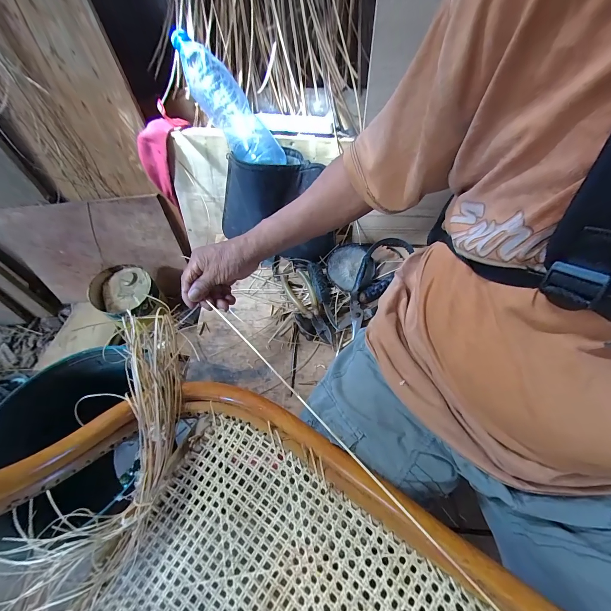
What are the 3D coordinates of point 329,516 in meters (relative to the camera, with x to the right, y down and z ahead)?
(0.029, 0.251, 0.330)

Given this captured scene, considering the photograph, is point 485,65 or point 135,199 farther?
point 135,199

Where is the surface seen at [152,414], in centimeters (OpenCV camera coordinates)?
(-18.7, 13.3, 34.1)

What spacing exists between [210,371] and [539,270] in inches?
18.08

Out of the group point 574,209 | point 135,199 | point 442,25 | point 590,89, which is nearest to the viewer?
point 590,89

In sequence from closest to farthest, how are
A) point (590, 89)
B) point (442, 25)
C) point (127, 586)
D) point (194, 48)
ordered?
point (590, 89) → point (442, 25) → point (127, 586) → point (194, 48)

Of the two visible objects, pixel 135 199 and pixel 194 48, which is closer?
pixel 194 48

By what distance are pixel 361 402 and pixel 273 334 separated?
8.50 inches

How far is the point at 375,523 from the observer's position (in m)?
0.322

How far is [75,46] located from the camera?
1.796 ft

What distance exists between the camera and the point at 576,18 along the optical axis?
13.6 cm

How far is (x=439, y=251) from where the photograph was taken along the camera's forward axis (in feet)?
1.064

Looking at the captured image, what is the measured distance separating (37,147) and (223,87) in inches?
22.22

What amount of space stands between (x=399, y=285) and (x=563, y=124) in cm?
23.8

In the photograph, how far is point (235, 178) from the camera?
49.7 cm

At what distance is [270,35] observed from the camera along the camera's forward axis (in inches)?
19.48

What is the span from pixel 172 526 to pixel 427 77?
54.3cm

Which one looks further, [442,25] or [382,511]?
[382,511]

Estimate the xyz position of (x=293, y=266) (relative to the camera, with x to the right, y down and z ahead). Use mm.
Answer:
(-26, -83, 583)

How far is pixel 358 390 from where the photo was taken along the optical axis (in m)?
0.374

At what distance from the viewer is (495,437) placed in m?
0.284

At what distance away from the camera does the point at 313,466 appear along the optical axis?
351 mm

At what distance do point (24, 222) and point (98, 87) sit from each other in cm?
49.0
